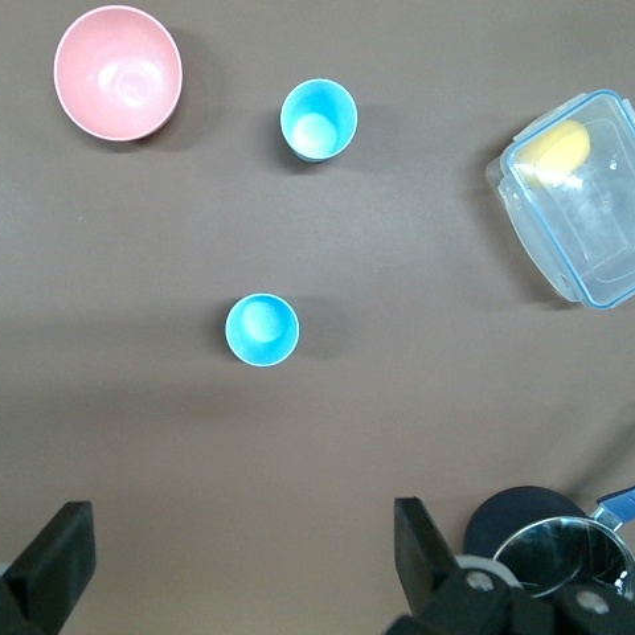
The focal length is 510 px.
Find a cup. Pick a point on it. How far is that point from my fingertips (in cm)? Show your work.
Where the fingertips would meet: at (246, 506), depth ≈ 16.4 cm
Cup: at (319, 118), depth ≈ 57.7 cm
Ahead = object depth − fingertip depth = 57.7 − 16.4 = 41.3 cm
Right of the fingertips ≈ 5.6 cm
Down from the fingertips ≈ -28.7 cm
Total distance = √(ahead² + right² + down²) = √(41.3² + 5.6² + (-28.7)²) = 50.6 cm
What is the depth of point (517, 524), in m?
0.584
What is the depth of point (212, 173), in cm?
59.2
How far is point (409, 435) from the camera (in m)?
0.632
